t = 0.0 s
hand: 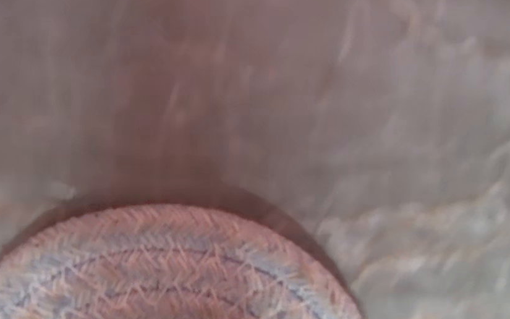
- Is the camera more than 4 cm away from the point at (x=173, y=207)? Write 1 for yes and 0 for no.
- 1
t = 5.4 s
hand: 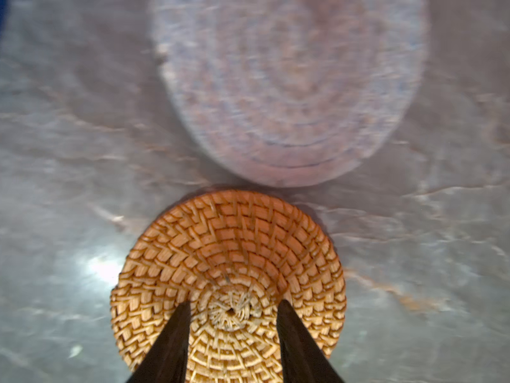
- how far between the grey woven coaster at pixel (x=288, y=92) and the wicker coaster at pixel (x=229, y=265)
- 7.0 cm
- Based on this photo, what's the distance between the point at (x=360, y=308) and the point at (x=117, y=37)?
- 15.9 cm
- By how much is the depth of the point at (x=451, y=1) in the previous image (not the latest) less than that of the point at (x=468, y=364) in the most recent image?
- 3.6 cm
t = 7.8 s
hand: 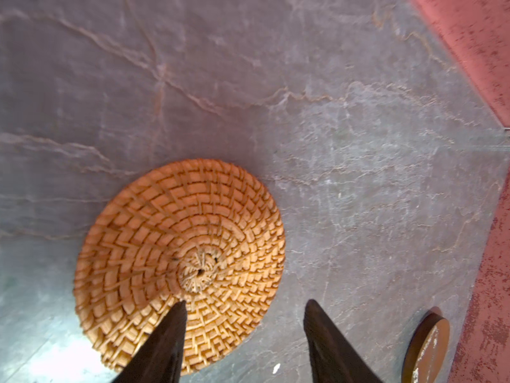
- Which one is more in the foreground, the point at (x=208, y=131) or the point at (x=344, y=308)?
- the point at (x=208, y=131)
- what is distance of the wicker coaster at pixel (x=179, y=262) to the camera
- 10.4 cm
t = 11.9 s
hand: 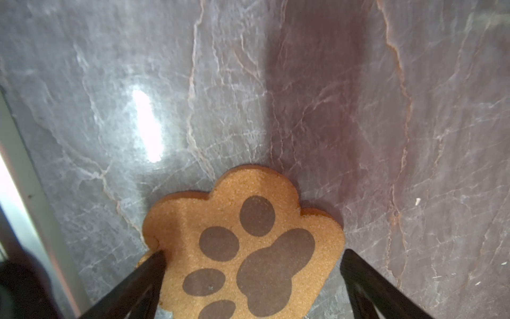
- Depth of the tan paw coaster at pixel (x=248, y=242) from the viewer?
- 10.5 cm
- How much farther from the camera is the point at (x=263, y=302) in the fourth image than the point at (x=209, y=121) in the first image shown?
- 3.2 cm
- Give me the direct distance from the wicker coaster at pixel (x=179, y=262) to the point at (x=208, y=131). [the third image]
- 6.2 cm
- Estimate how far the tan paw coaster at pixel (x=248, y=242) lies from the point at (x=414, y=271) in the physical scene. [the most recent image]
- 15.1 cm
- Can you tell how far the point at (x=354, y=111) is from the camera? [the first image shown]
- 9.7 cm
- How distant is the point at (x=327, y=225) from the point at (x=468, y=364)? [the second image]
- 11.9 cm
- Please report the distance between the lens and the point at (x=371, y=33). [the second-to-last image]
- 15.9 cm
